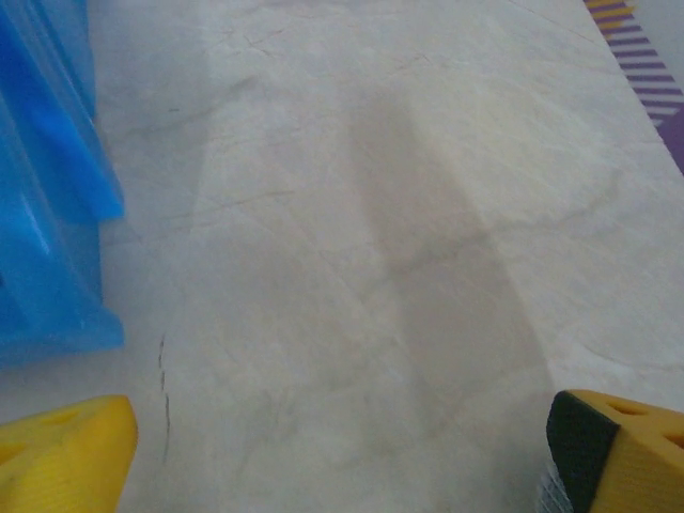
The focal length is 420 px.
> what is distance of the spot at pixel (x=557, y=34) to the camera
roughly 27 cm
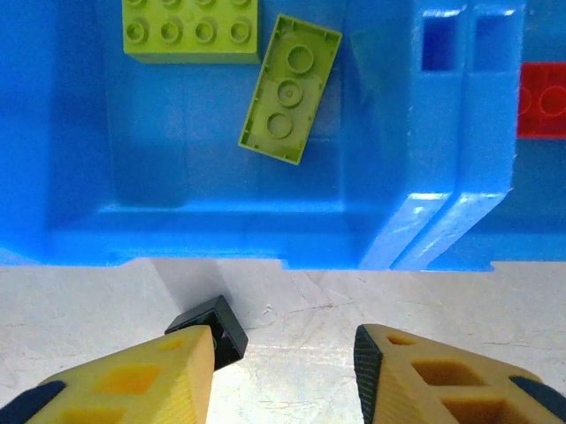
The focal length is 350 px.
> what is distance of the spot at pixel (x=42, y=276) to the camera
roughly 21 cm
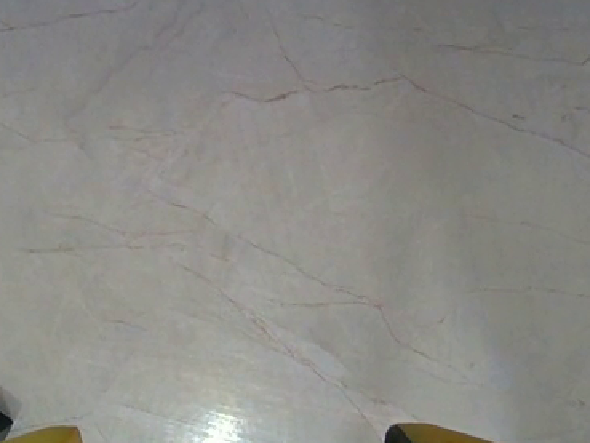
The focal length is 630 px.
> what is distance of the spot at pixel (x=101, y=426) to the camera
roughly 28 cm
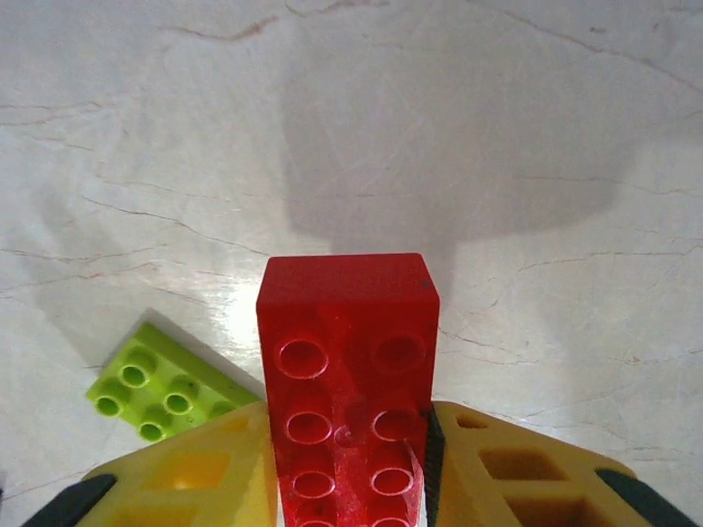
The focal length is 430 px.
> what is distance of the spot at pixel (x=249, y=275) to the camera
roughly 13 cm
